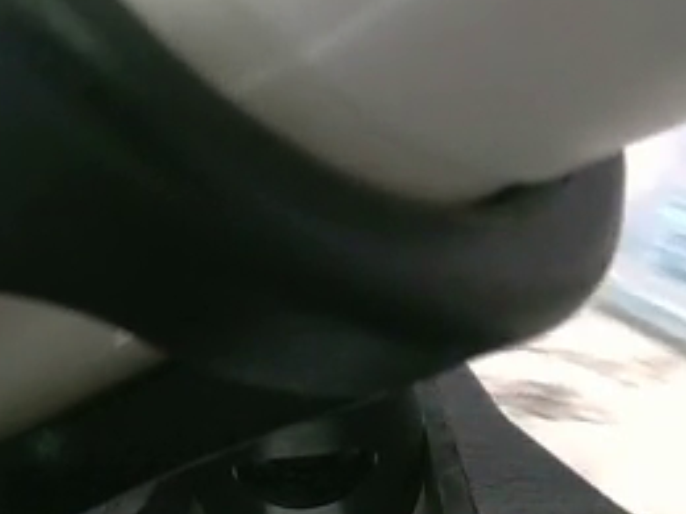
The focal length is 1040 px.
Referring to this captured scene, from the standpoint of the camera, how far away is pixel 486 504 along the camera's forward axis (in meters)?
0.09

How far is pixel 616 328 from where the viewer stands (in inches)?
15.10

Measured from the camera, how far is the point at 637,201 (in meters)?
0.36

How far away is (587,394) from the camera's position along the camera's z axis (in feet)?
1.22

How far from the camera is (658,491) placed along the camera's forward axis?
35.1cm
